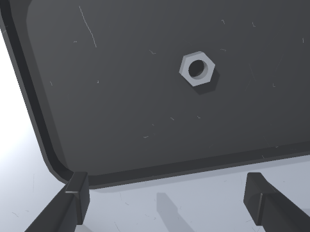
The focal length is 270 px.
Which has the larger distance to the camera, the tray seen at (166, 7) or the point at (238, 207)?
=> point at (238, 207)
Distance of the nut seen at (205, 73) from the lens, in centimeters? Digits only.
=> 17.6
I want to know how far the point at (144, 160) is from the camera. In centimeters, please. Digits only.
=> 20.1
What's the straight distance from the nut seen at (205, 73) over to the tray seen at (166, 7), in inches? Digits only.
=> 1.9
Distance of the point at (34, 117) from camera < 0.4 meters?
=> Yes
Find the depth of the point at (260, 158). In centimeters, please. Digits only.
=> 19.2
